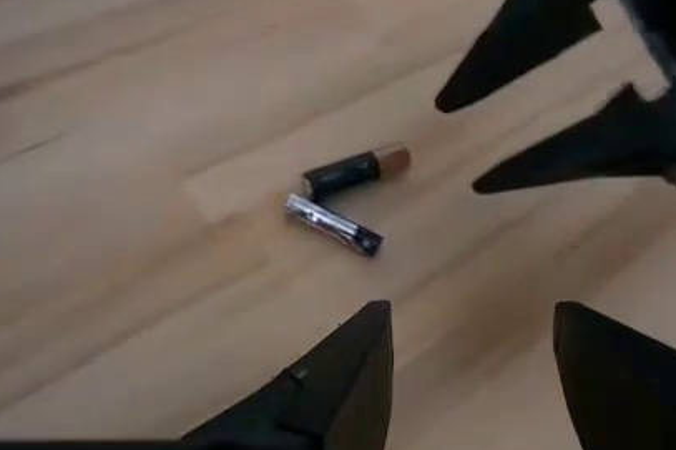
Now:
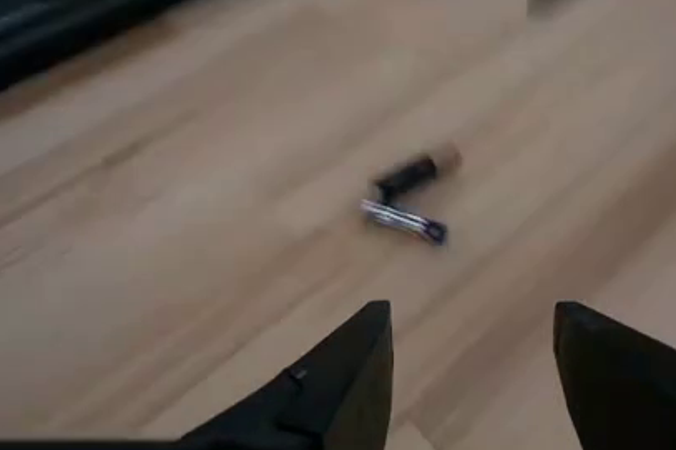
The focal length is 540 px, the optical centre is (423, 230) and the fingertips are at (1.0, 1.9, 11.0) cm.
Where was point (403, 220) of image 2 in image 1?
[333, 224]
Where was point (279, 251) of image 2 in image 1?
[184, 236]
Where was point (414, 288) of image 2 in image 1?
[341, 296]
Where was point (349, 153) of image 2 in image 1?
[280, 137]
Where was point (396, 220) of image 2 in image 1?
[325, 222]
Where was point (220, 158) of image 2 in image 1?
[122, 119]
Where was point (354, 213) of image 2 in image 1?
[278, 207]
